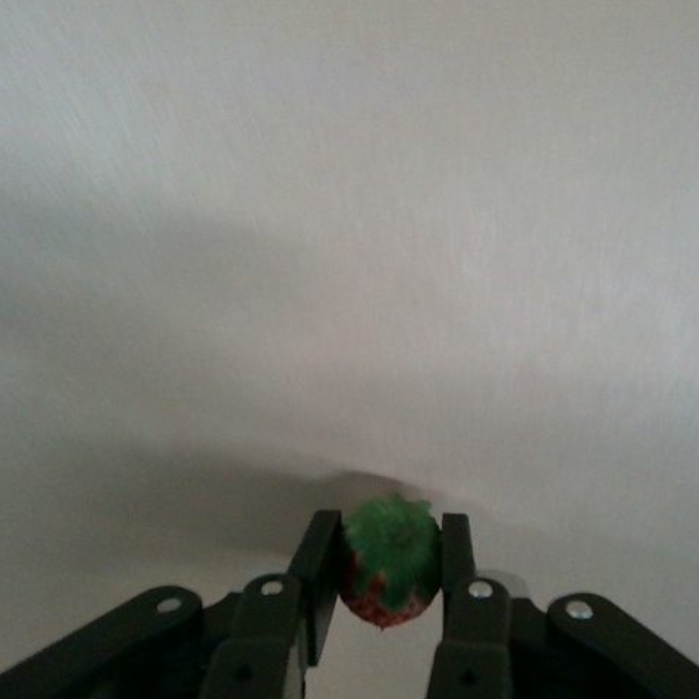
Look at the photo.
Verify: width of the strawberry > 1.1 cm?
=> Yes
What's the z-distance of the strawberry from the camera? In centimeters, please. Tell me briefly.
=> 13.5 cm or so.
